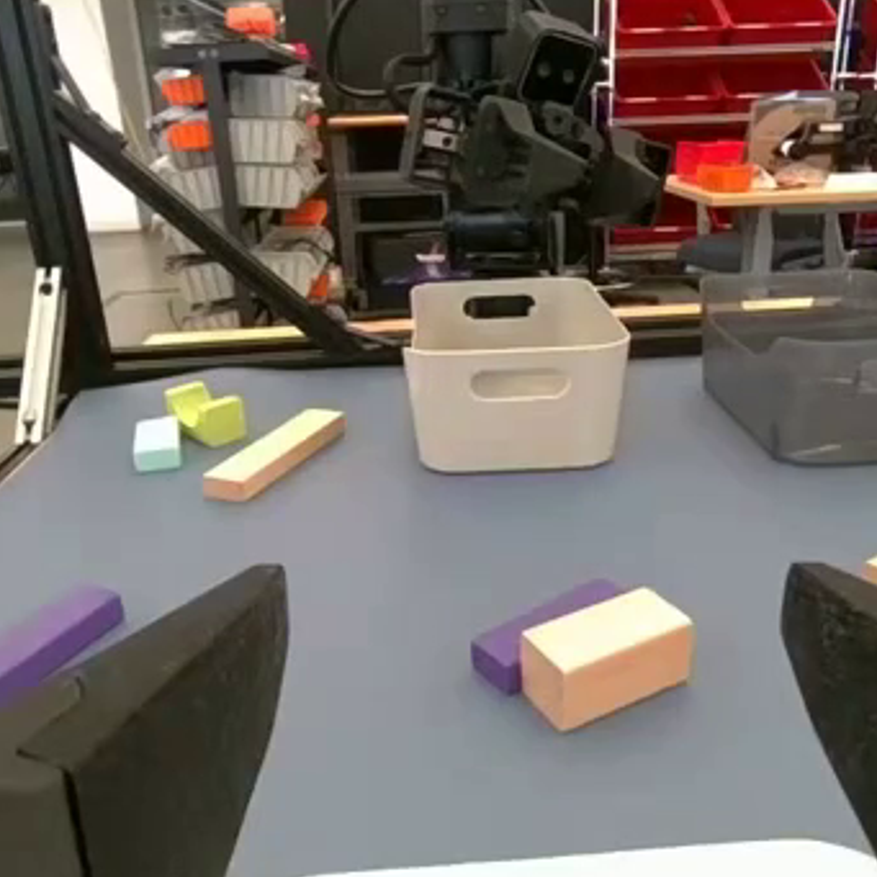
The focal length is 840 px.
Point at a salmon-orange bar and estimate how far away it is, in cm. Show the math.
Pixel: (600, 657)
Edges: (526, 688), (692, 626)
Apparent size = √((692 − 526)² + (688 − 626)²) = 177 px
Real size ≈ 6.9 cm
Distance from the camera = focal length × real size / apparent size = 840 × 6.9 / 177 = 32.7 cm
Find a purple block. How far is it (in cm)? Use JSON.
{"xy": [497, 641], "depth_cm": 33.4}
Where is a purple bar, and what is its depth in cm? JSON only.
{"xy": [19, 659], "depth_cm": 34.0}
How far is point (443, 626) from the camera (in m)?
0.376
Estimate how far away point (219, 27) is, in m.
2.072
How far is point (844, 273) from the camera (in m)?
0.644
